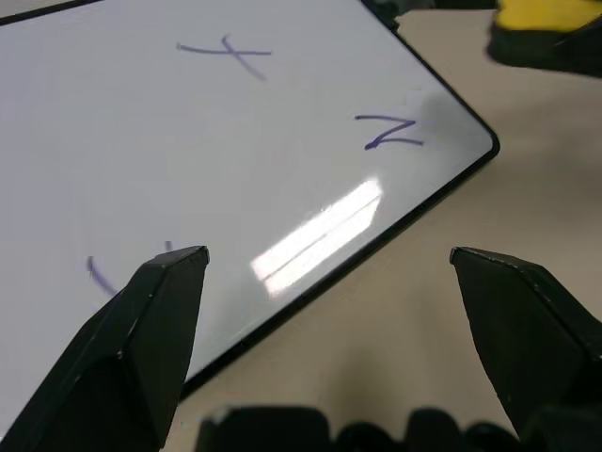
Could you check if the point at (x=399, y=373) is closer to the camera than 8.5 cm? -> No
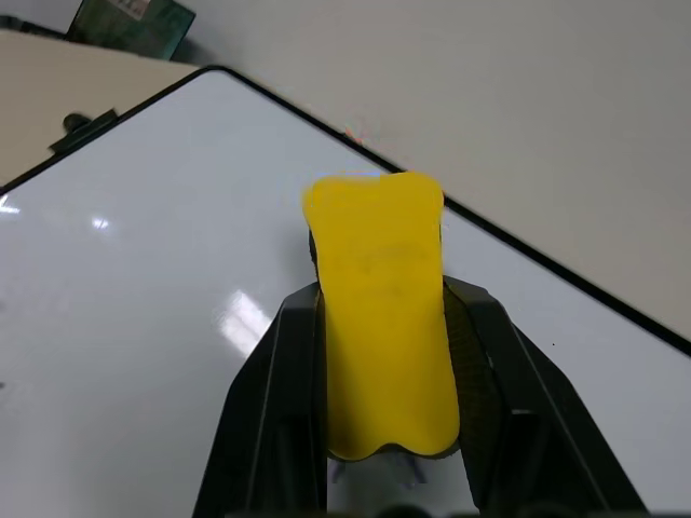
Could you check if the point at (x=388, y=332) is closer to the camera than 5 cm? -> No
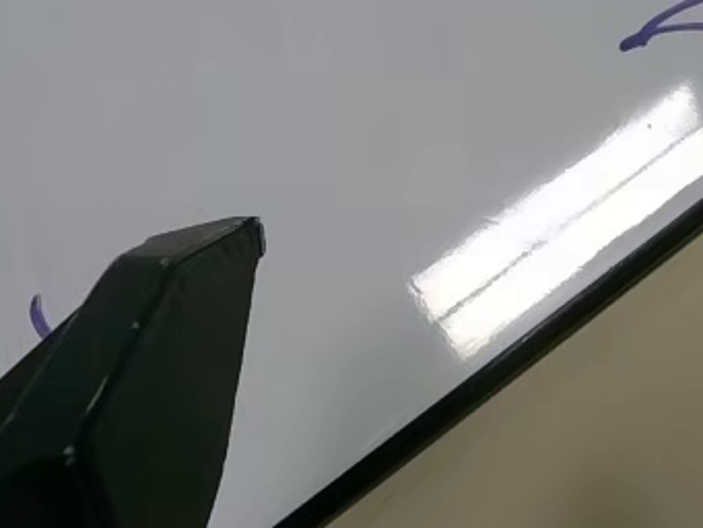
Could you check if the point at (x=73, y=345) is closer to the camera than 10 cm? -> Yes
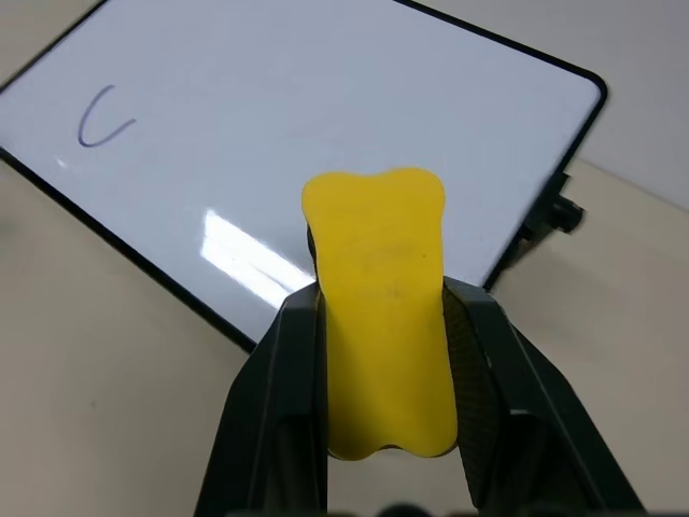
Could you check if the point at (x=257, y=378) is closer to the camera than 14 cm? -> Yes
